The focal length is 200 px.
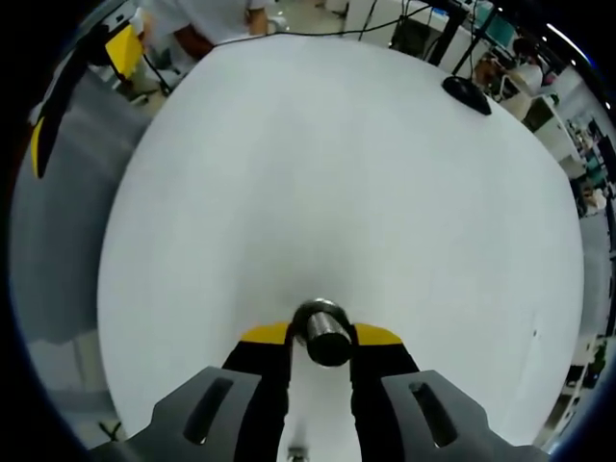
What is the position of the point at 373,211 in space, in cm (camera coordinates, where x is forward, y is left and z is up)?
(16.0, -4.7, 1.9)

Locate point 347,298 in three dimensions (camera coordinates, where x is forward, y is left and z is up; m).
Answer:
(0.143, -0.024, -0.047)

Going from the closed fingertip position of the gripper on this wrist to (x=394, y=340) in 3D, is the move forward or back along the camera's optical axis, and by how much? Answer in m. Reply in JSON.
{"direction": "back", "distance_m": 0.046}

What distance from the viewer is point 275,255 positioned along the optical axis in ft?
0.482

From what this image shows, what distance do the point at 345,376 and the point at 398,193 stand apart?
157mm

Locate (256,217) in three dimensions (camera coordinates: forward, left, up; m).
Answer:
(0.153, 0.046, 0.014)

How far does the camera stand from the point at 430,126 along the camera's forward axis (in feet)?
0.632

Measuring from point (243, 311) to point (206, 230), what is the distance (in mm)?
70

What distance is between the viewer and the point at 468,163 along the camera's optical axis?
0.185 meters

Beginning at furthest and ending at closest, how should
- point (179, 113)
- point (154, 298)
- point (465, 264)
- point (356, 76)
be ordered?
1. point (356, 76)
2. point (179, 113)
3. point (465, 264)
4. point (154, 298)

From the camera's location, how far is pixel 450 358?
133 millimetres

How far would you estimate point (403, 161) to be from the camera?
0.574 ft

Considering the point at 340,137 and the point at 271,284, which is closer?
the point at 271,284

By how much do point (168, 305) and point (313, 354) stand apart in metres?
0.134

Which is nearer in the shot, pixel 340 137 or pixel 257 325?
pixel 257 325

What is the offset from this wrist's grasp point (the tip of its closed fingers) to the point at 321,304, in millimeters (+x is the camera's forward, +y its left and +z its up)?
(7, 0, 15)

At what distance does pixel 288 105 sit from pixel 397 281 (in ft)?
0.656

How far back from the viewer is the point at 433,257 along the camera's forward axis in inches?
6.06

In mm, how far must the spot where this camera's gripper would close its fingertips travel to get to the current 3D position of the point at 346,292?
33

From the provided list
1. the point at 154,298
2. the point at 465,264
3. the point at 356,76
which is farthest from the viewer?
the point at 356,76

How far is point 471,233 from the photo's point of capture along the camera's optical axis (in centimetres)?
16.3

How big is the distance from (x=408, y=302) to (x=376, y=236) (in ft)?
0.196

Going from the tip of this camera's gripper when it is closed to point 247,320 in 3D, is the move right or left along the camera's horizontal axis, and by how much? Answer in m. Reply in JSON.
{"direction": "left", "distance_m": 0.053}

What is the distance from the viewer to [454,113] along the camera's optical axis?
0.208 m

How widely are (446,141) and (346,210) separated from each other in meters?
0.163

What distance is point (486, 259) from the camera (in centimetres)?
15.7

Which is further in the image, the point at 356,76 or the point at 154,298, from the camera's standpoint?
the point at 356,76
